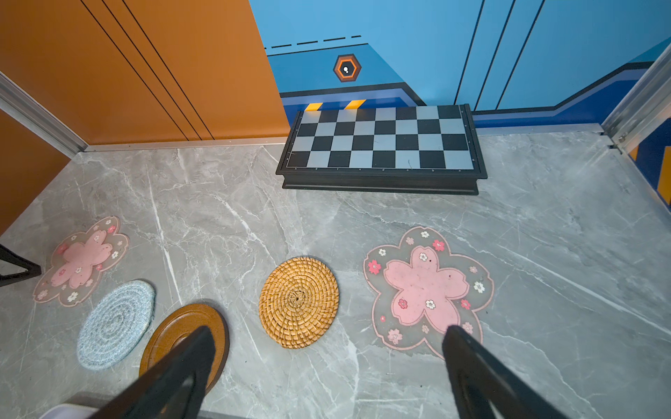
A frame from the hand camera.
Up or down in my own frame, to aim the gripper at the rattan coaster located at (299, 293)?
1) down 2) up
1
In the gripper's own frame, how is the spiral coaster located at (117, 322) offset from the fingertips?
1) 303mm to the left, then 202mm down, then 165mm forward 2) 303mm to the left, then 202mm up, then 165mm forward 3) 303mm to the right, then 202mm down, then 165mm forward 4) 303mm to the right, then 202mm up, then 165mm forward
1
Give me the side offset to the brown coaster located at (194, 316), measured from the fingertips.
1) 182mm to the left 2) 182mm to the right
1
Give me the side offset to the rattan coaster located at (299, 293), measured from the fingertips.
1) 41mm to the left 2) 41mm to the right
1
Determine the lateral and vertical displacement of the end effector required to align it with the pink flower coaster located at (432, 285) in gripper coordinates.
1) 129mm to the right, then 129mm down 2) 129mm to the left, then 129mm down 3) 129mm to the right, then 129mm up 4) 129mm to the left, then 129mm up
1
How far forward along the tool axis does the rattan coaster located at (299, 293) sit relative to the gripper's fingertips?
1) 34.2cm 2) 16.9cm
2
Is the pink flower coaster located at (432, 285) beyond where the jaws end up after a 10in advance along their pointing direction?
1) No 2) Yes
1
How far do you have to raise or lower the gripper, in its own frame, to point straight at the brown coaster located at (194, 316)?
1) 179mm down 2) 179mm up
1
